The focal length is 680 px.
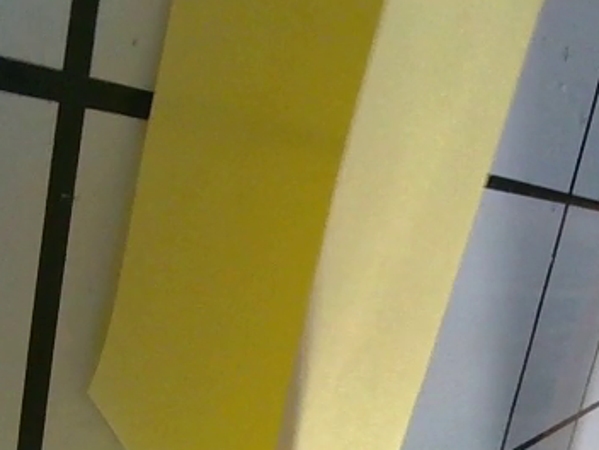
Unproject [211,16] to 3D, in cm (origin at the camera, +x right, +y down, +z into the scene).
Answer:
(-1.2, -2.9, 9.5)

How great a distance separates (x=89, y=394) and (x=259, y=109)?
0.05 metres

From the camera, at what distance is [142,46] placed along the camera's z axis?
0.09 meters

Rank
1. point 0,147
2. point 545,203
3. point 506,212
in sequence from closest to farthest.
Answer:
point 0,147 → point 506,212 → point 545,203

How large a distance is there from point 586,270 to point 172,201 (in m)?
0.23

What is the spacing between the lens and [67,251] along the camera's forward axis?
8.9cm

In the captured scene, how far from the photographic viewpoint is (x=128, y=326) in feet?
0.31

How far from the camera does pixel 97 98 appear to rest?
0.09 meters

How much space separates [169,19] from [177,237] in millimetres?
30

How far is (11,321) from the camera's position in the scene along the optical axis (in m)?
0.09

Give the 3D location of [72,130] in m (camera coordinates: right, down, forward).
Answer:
(-0.029, -0.012, 0.087)

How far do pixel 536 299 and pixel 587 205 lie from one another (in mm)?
46

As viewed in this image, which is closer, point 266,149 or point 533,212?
point 266,149

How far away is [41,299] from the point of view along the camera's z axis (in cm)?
8.7

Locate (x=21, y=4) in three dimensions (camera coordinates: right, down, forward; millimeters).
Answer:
(-32, -25, 78)

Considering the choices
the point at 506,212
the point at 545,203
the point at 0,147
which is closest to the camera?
the point at 0,147

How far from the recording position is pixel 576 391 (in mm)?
315

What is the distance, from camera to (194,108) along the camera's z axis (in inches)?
3.77

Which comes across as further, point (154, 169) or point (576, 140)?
point (576, 140)

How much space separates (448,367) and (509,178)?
0.187ft

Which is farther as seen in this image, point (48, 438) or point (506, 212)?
point (506, 212)

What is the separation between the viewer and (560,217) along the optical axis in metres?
0.24

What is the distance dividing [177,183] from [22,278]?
2.5cm
